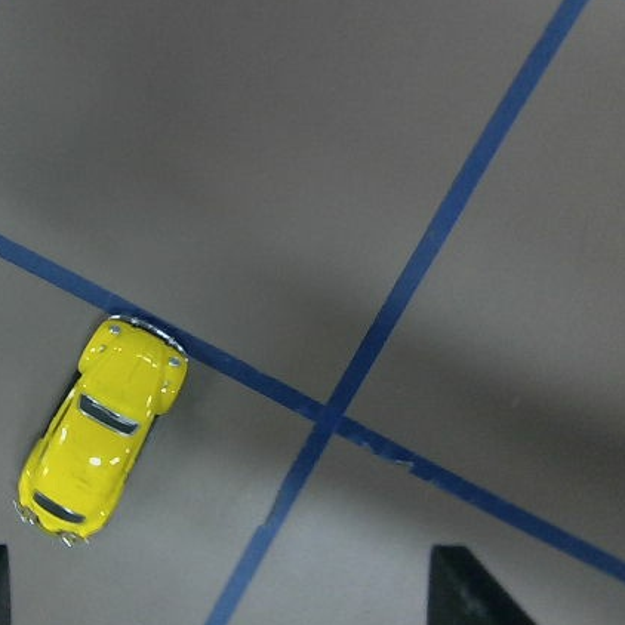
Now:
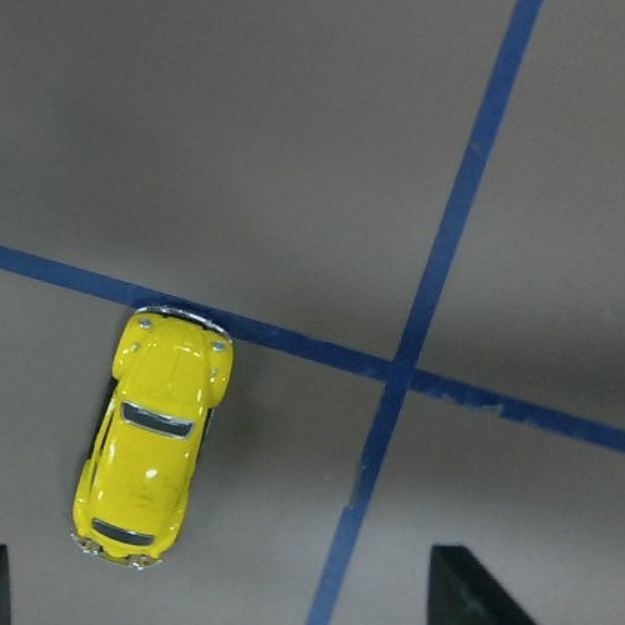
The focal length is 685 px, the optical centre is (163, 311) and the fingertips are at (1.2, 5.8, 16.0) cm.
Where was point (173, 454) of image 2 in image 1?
[116, 448]
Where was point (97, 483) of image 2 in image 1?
[44, 460]
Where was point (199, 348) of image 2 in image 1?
[157, 360]
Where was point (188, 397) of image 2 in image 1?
[139, 401]
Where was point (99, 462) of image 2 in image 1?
[50, 442]
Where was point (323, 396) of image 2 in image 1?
[259, 423]
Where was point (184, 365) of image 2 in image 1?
[141, 372]
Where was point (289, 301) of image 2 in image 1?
[245, 335]
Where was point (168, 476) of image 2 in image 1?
[107, 466]
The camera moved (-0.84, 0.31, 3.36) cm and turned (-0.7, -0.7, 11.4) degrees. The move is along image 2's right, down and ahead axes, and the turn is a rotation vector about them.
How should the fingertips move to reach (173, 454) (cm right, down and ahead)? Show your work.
Match in image 1: (116, 448)
Lens distortion: small
Corrected for the turn = (116, 448) rotated by (0.7, 0.7, -11.4) degrees = (152, 445)
Disparity in x = 152 - 173 = -21 px
Pixels from centre = 152 - 163 = -11 px
Depth = (focal length · move right - pixels from centre · move ahead) / disparity = (685 · (-0.84) - (-11) · 3.36) / (-21) = (-575.4 - (-36.96)) / (-21) = -538.44 / (-21) = 25.6 cm
Right of the camera = (x - centre x) · depth / focal length = (173 - 163) · 25.6 / 685 = 0.4 cm
Down from the camera = (y - centre y) · depth / focal length = (454 - 311) · 25.6 / 685 = 5.3 cm
From the fingertips = (right, down, depth) - fingertips = (0.4, 5.3, 25.6) - (1.2, 5.8, 16.0) = (-0.8, -0.5, 9.6) cm
Between the fingers? no
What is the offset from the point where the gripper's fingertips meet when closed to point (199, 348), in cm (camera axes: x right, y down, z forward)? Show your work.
Match in image 1: (157, 360)
Lens distortion: small
Corrected for the turn = (157, 360) rotated by (0.7, 0.7, -11.4) degrees = (174, 351)
Disparity in x = 174 - 199 = -25 px
Pixels from centre = 174 - 163 = 11 px
Depth = (focal length · move right - pixels from centre · move ahead) / disparity = (685 · (-0.84) - 11 · 3.36) / (-25) = (-575.4 - 36.96) / (-25) = -612.36 / (-25) = 24.5 cm
Right of the camera = (x - centre x) · depth / focal length = (199 - 163) · 24.5 / 685 = 1.3 cm
Down from the camera = (y - centre y) · depth / focal length = (348 - 311) · 24.5 / 685 = 1.3 cm
From the fingertips = (right, down, depth) - fingertips = (1.3, 1.3, 24.5) - (1.2, 5.8, 16.0) = (0.1, -4.5, 8.5) cm
Between the fingers? no
